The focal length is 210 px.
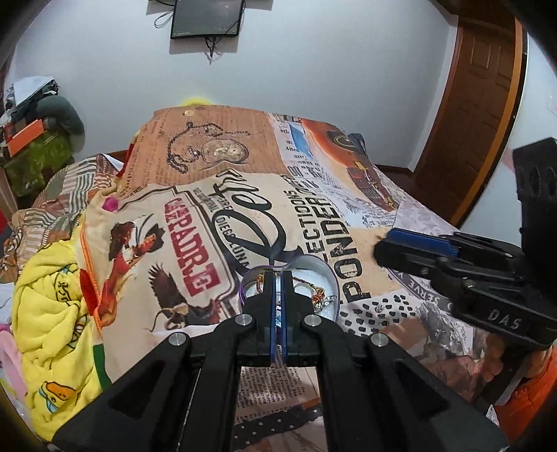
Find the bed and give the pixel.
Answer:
[348, 195]

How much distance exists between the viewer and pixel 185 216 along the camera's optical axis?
0.925 ft

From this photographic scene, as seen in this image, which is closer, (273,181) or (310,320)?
(310,320)

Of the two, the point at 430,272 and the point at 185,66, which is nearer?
the point at 430,272

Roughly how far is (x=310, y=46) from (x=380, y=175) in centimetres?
107.8

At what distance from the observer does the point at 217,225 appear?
26.8 cm

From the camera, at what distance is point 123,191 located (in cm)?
37.9

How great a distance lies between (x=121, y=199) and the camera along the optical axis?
0.369 meters

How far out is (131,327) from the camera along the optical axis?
0.617ft

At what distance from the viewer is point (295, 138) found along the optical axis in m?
0.653

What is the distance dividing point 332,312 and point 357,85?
5.421 ft

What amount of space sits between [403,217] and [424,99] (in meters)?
1.938

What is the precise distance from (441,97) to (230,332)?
2395 millimetres

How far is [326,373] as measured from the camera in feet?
0.172

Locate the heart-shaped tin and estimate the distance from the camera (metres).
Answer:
[331, 278], 0.218 metres

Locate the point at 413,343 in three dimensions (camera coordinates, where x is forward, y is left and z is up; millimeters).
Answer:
(200, -168, -150)

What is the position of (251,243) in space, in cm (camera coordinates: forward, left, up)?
(25.7, 3.4, -2.3)

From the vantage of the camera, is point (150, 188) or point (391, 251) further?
point (150, 188)

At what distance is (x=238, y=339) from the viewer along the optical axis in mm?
70
